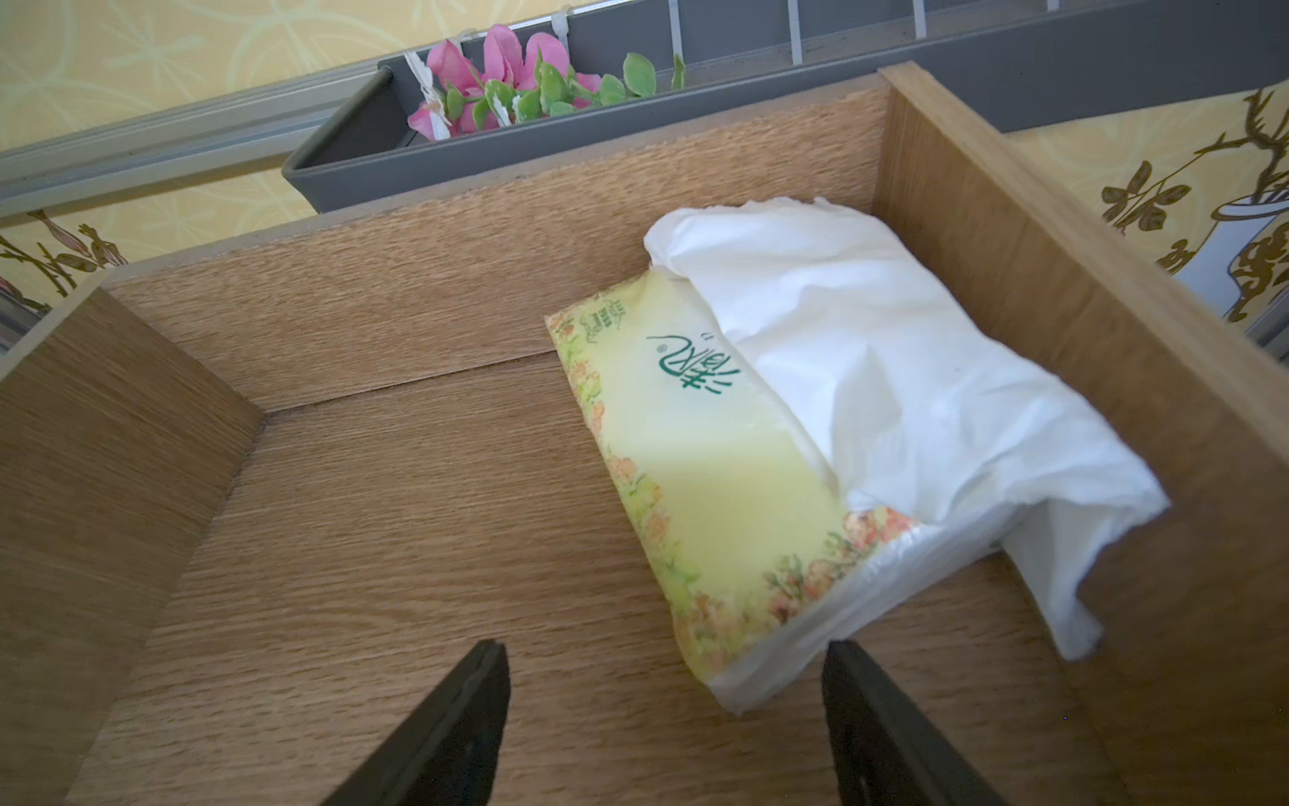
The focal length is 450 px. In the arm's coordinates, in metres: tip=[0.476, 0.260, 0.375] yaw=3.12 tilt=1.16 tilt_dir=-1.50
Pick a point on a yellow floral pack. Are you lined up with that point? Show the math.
Yellow floral pack: at (699, 488)
Spot straight below the gripper: (690, 699)
Error right in the image ≈ 0.010 m
Error up in the image ≈ 0.030 m
Image right, in the arm's axes = (cos(yaw), sin(yaw)) = (cos(3.12), sin(3.12)) = (-1.000, 0.022)
Image up, in the arm's axes = (-sin(yaw), cos(yaw)) = (-0.022, -1.000)
Move = error right × image right + error up × image up = 0.010 × (-1.000, 0.022) + 0.030 × (-0.022, -1.000) = (-0.011, -0.030) m
Target = tip + move = (0.476, 0.260) + (-0.011, -0.030) = (0.465, 0.230) m
Length of the move = √((-0.011)² + (-0.030)²) = 0.032 m
Lined up (within 0.02 m)? 0.032 ≥ 0.02, so no
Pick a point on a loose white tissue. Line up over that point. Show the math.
Loose white tissue: at (873, 392)
Spot straight below the gripper: (690, 699)
Error right in the image ≈ 0.051 m
Error up in the image ≈ 0.045 m
Image right, in the arm's axes = (cos(yaw), sin(yaw)) = (cos(3.12), sin(3.12)) = (-1.000, 0.022)
Image up, in the arm's axes = (-sin(yaw), cos(yaw)) = (-0.022, -1.000)
Move = error right × image right + error up × image up = 0.051 × (-1.000, 0.022) + 0.045 × (-0.022, -1.000) = (-0.052, -0.044) m
Target = tip + move = (0.476, 0.260) + (-0.052, -0.044) = (0.424, 0.216) m
Length of the move = √((-0.052)² + (-0.044)²) = 0.068 m
Lined up to begin with (within 0.02 m)? 0.068 ≥ 0.02, so no
